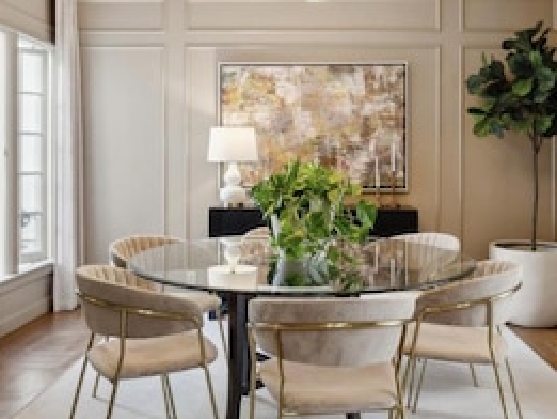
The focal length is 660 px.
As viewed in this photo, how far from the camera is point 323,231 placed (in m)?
2.85

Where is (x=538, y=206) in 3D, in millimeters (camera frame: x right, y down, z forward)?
(2246, -31, 5705)

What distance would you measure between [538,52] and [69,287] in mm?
4193

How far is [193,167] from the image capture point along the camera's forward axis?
585 centimetres

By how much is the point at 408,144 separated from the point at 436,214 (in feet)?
2.17

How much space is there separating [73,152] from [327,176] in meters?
3.29

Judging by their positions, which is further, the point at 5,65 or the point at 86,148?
the point at 86,148

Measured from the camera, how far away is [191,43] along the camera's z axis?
5795mm

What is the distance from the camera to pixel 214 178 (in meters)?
5.86

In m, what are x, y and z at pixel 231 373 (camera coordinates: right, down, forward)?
(-0.21, 0.73, 3.00)

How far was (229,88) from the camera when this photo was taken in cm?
575

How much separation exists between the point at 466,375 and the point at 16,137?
3.63 m

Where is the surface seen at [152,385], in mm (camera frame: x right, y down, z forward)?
(-714, 996, 3785)

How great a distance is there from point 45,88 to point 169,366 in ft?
12.2

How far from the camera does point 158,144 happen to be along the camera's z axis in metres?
5.85

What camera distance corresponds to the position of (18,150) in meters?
5.06

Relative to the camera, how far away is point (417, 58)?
5.73 meters

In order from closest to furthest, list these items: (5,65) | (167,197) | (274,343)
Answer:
(274,343) < (5,65) < (167,197)

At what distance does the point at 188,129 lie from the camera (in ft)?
19.1

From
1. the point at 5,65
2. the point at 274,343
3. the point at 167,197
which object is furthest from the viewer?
the point at 167,197

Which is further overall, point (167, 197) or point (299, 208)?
point (167, 197)

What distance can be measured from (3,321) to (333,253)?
2882 millimetres

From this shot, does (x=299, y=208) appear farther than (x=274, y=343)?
Yes
